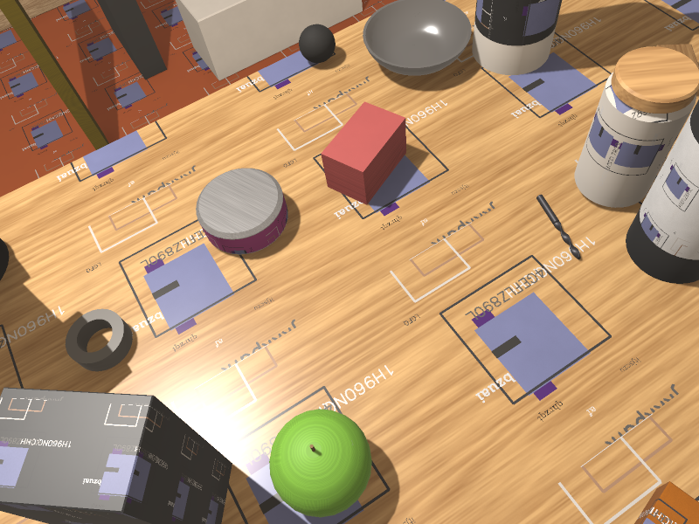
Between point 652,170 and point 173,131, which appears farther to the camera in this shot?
point 173,131

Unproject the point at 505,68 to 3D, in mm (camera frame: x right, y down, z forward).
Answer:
(174, -216, 660)

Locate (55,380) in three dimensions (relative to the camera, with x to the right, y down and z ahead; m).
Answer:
(-0.260, 0.105, 0.525)

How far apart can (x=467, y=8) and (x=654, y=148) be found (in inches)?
13.68

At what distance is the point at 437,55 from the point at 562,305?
0.338 m

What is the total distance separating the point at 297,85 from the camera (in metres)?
0.692

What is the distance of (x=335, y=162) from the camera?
0.562 metres

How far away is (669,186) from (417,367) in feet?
0.792

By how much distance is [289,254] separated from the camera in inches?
22.44

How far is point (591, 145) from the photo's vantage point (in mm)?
523

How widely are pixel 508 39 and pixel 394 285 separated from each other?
29.9 centimetres

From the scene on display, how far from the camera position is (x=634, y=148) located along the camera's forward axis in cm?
48.8

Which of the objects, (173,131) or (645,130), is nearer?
(645,130)

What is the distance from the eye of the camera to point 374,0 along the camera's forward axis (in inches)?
88.70

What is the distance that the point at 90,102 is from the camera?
2.108 meters

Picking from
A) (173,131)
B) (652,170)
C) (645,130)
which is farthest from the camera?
(173,131)

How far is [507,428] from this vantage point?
0.466 meters

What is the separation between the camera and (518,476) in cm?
44.7

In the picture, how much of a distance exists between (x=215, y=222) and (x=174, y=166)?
12.9 centimetres

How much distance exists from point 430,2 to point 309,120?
0.676ft

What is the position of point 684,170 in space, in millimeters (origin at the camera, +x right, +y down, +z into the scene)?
(241, -66, 427)

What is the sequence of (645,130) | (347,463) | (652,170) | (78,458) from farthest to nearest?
(652,170) → (645,130) → (347,463) → (78,458)

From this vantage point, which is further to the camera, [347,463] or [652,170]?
[652,170]
